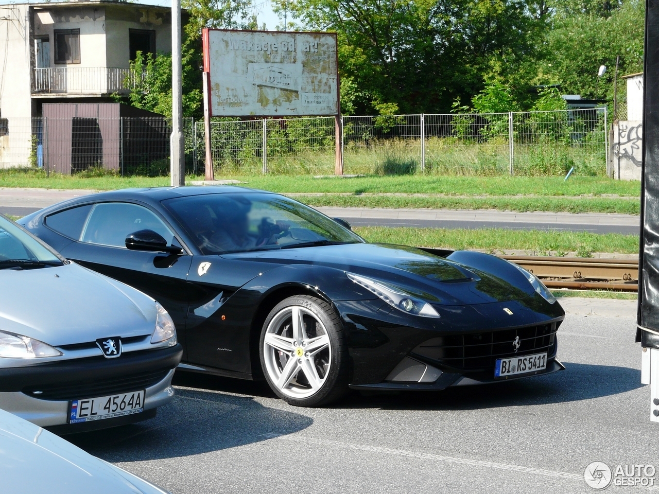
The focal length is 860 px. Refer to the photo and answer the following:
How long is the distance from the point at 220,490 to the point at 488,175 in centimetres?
2535

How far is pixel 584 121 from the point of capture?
88.6ft

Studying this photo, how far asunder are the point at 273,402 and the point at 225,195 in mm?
1715

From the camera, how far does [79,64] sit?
40969 millimetres

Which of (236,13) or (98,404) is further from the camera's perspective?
(236,13)

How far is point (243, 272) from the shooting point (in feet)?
18.7

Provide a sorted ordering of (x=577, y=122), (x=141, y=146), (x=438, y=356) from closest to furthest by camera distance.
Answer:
1. (x=438, y=356)
2. (x=577, y=122)
3. (x=141, y=146)

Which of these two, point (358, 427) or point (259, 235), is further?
point (259, 235)

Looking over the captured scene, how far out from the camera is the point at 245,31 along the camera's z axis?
28781 mm

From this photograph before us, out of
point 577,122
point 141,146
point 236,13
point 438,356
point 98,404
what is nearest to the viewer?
point 98,404

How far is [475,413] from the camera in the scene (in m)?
5.30

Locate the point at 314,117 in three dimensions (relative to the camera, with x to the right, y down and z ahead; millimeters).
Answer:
(-572, -4875, 32562)

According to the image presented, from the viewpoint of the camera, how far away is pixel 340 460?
4422 millimetres

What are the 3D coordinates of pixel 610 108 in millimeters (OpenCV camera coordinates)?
(12887, -6343, 39688)

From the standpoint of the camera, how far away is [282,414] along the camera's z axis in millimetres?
5324

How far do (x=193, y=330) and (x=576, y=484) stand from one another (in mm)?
2763

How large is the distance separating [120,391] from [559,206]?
17755 millimetres

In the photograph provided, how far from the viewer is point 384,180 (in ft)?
90.4

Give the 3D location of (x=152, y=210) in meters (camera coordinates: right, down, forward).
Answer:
(-1.28, -0.26, 6.25)

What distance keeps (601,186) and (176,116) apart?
13.6m

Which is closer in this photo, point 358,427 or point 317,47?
point 358,427

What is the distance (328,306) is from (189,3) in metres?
45.0

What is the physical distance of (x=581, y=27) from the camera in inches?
2271
